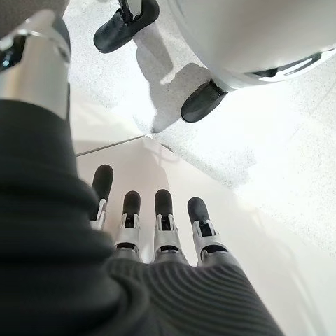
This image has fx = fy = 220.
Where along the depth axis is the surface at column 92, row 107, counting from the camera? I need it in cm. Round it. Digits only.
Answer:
42
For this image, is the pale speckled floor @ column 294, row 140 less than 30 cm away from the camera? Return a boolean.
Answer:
False
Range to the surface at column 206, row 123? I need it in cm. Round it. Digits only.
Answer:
61
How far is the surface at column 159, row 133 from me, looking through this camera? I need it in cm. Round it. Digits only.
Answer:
62
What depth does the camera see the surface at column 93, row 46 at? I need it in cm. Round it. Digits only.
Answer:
57
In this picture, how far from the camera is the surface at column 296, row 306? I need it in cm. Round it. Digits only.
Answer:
21
